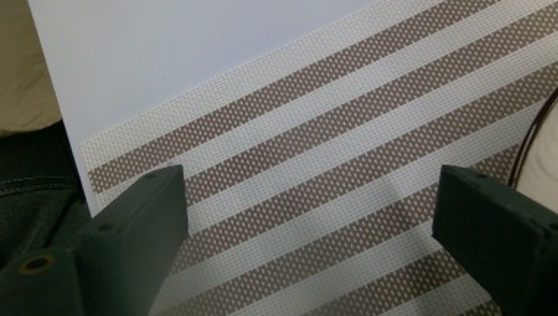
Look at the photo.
Q: How far are pixel x=172, y=11 and pixel x=524, y=27 from each other in m? Number only.
A: 0.158
Q: Compute the depth of pixel x=153, y=156 in camera coordinates. Measure in m. Number only.
A: 0.141
Q: What distance is pixel x=172, y=11 from the camera at in m? Number only.
A: 0.157
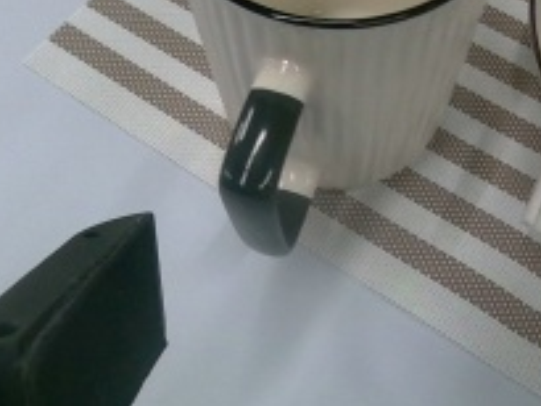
Q: How far are pixel x=521, y=404 and pixel x=75, y=90 from each other in m? Number only.
A: 0.206
Q: Compute the depth of pixel x=521, y=243 in camera coordinates. Measure in m. Number only.
A: 0.201
Q: What distance is pixel x=471, y=370 from the camera at in m? Number only.
A: 0.187
